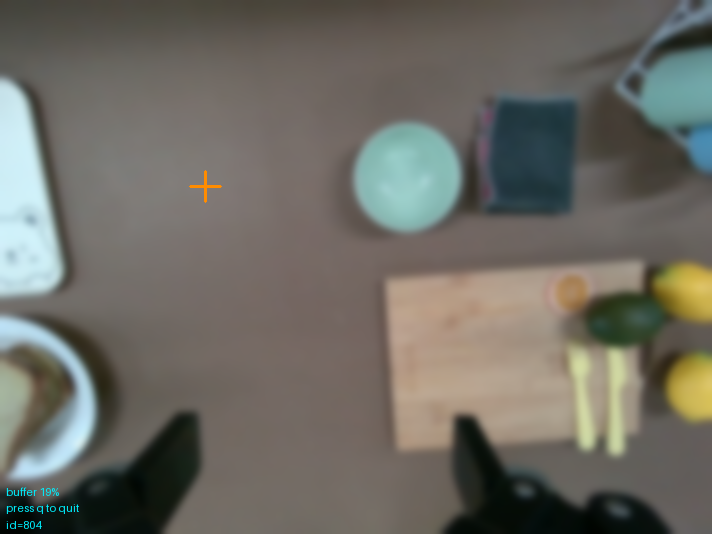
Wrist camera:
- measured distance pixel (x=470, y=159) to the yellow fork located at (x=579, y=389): 33.4 cm
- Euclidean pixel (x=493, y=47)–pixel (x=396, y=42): 11.7 cm
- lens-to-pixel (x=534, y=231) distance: 55.0 cm
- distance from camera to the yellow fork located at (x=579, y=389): 56.5 cm
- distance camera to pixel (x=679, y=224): 54.5 cm
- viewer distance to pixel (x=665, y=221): 54.5 cm
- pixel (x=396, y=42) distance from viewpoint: 51.7 cm
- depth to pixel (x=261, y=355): 58.0 cm
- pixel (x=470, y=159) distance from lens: 53.7 cm
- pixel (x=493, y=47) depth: 51.6 cm
